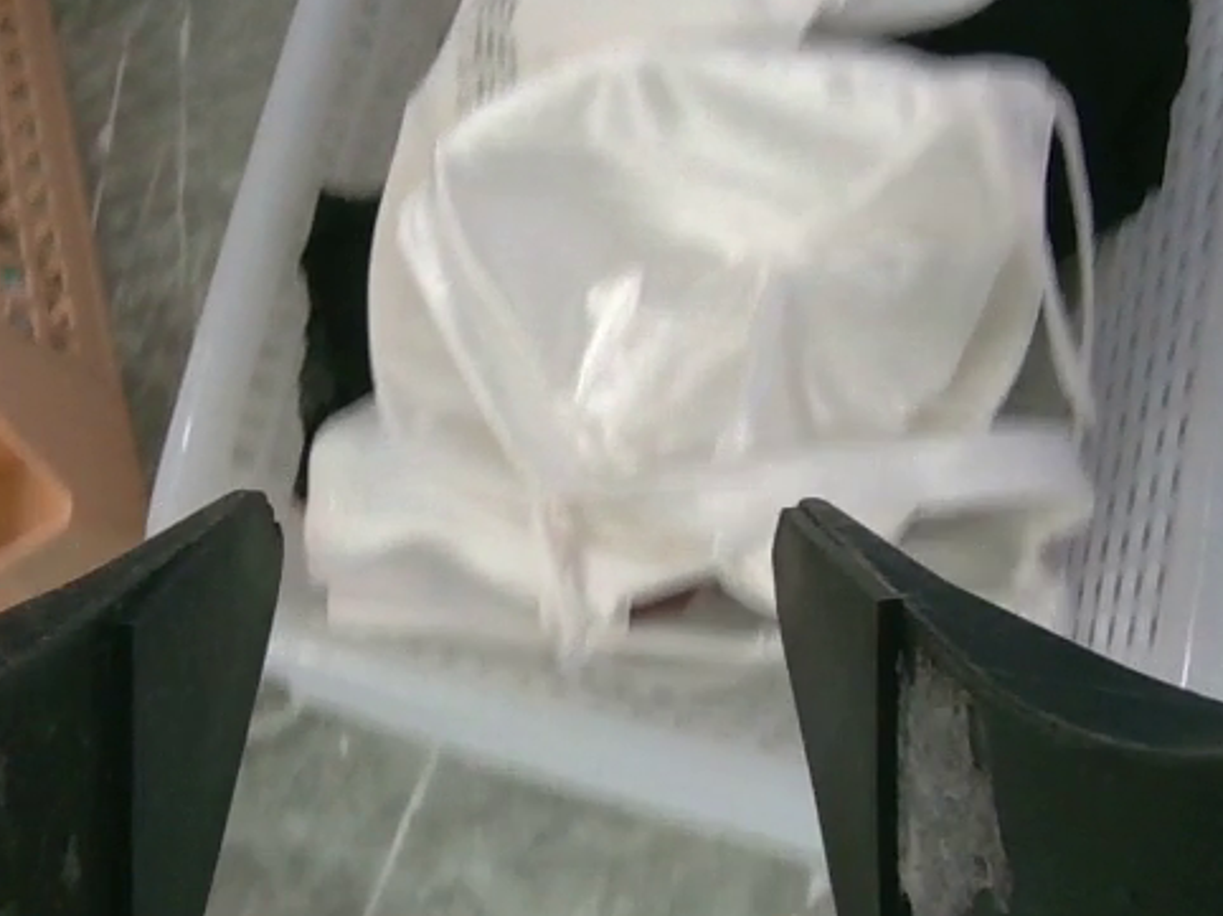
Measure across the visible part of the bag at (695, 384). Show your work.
Actual size ≈ 12.0 cm
Edges: (687, 46), (700, 579)
Size in pixels = √((700 − 687)² + (579 − 46)²) = 533 px
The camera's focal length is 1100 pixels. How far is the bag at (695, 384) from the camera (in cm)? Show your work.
Distance = focal length × actual size / size in pixels = 1100 × 12.0 / 533 = 24.8 cm
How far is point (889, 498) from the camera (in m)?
0.240
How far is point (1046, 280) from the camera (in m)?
0.226
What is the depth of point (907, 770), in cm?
9.1
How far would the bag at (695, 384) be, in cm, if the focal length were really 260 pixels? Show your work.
Distance = focal length × actual size / size in pixels = 260 × 12.0 / 533 = 5.9 cm
